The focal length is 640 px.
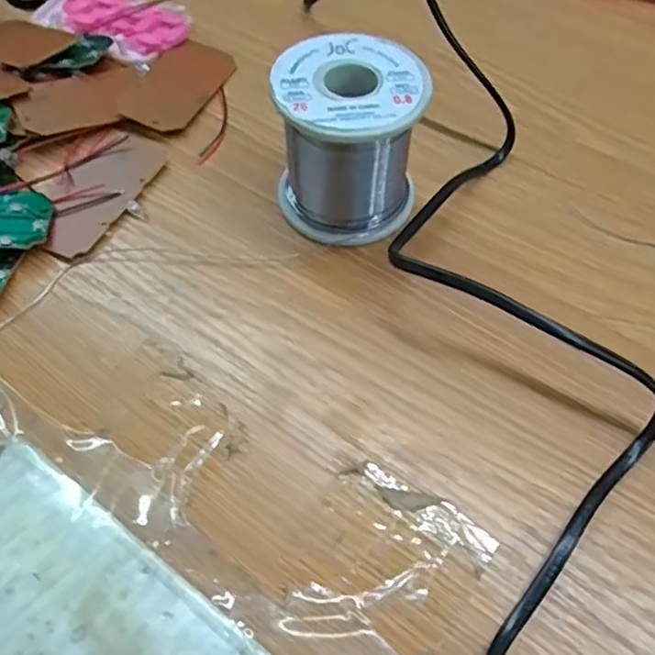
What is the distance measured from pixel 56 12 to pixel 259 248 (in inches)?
8.74

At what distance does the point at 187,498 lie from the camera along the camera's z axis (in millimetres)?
222

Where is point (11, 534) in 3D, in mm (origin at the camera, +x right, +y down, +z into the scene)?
(-104, 68, 210)

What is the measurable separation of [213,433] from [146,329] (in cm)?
5.5

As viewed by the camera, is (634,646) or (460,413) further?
(460,413)

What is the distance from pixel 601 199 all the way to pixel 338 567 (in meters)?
0.207

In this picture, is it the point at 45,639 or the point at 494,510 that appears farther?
the point at 494,510

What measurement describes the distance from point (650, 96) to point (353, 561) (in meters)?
0.293

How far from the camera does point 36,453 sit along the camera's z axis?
22.8 cm

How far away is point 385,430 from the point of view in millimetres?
235

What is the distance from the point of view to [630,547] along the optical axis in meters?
0.214

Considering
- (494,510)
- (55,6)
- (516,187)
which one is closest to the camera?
(494,510)

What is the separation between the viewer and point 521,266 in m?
0.276

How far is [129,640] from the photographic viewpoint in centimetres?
19.3

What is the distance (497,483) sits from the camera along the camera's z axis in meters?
0.225

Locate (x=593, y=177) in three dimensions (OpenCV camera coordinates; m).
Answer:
(0.128, -0.072, 0.306)

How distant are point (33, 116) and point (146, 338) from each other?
0.473ft

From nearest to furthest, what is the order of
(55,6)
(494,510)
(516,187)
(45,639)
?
(45,639), (494,510), (516,187), (55,6)

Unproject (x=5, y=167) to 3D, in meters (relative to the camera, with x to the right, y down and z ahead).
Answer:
(-0.155, -0.077, 0.306)

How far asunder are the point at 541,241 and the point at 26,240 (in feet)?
0.745

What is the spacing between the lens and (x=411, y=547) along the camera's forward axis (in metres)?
0.213

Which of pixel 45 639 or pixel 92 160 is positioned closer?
pixel 45 639

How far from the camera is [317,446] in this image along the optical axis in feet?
0.762
